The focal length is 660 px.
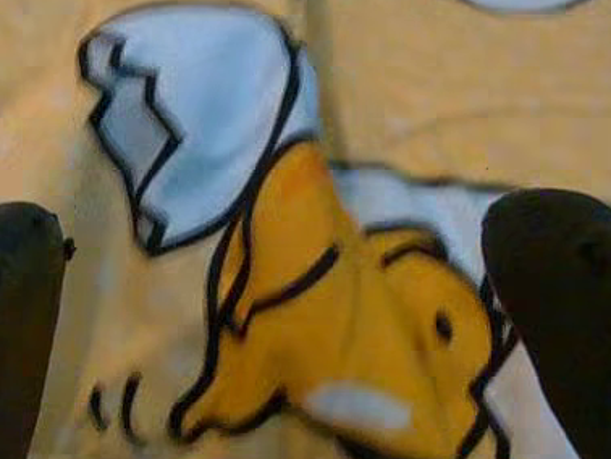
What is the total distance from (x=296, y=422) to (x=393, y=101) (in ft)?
0.601

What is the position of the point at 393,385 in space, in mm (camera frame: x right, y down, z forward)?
(30, 55, 240)

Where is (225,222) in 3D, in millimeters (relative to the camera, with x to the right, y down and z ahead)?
(-32, -3, 257)

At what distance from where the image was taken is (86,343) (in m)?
0.251

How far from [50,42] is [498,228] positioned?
0.292 m

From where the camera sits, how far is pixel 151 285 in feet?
0.830

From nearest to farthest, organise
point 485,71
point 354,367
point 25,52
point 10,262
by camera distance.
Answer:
point 10,262, point 354,367, point 25,52, point 485,71

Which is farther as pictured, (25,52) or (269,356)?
(25,52)

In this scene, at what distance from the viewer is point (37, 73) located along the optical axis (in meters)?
0.314

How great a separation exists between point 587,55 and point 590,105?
0.054 metres

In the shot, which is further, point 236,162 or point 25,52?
point 25,52

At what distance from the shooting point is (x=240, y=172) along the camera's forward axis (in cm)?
25.9

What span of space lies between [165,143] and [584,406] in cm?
19.9

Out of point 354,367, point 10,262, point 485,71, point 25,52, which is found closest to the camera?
point 10,262

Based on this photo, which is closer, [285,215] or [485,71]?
[285,215]

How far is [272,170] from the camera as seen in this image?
254 mm

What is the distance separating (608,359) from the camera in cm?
8.2

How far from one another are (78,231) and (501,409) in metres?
0.174

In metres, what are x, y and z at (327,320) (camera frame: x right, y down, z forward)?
(0.007, 0.032, 0.238)

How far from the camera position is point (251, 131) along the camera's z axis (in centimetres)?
26.1

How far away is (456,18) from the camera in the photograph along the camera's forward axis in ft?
1.387

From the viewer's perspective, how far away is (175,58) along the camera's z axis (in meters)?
0.266

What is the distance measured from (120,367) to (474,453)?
137 mm
